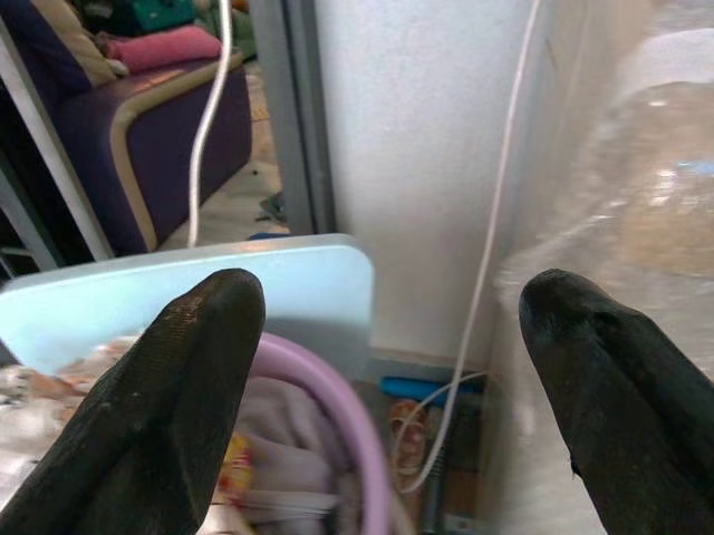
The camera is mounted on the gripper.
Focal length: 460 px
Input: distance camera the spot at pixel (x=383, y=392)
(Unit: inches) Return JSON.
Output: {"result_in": 40.2}
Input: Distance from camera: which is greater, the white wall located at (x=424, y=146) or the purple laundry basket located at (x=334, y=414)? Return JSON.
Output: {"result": "white wall"}
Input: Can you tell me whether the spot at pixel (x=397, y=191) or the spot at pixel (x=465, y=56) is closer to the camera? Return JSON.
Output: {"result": "spot at pixel (x=465, y=56)"}
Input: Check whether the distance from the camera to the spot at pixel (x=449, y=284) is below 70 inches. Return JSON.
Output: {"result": true}
